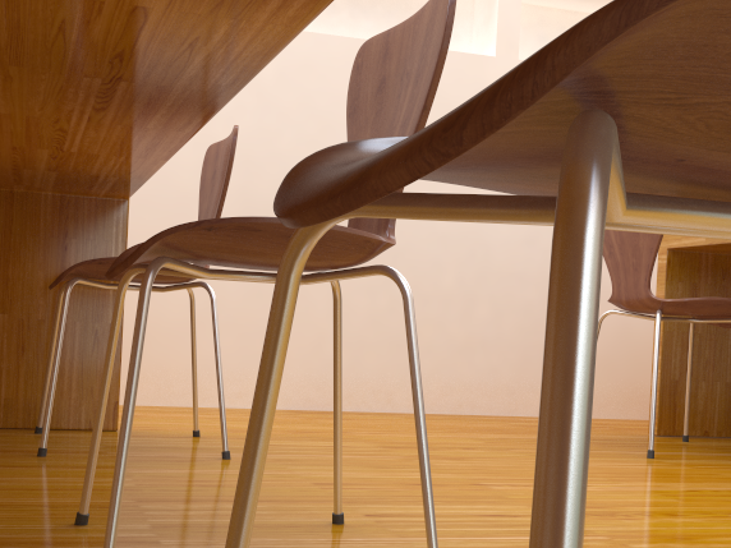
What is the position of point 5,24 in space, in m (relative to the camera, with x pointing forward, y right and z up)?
(1.10, -0.34, 0.24)

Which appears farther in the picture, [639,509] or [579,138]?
[639,509]

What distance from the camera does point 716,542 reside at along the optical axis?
1.62 meters

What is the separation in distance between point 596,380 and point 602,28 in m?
3.76

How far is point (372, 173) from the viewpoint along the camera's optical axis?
0.34 metres

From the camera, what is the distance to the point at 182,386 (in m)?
3.51

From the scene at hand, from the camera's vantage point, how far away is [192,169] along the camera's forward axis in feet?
11.6

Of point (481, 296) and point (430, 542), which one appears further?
point (481, 296)

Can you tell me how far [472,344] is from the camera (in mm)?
3798

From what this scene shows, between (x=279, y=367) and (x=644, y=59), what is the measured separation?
11.9 inches

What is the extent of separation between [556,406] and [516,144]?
15cm

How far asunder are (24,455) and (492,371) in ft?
6.43

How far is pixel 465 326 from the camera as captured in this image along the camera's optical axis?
3.79 m

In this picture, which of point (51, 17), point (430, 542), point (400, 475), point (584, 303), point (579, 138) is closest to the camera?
point (584, 303)

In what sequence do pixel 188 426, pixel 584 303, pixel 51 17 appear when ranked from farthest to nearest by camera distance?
1. pixel 188 426
2. pixel 51 17
3. pixel 584 303

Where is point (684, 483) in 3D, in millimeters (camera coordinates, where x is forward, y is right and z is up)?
(2272, 647, -425)

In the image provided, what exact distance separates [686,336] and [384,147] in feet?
9.72

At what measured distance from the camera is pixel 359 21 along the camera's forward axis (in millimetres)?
3941

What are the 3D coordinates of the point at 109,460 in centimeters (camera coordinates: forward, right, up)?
(217, -49, -36)

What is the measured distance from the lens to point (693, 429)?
337 cm

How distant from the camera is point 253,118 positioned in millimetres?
3602

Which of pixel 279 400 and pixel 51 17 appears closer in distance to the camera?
pixel 51 17

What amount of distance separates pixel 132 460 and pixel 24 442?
0.33 meters
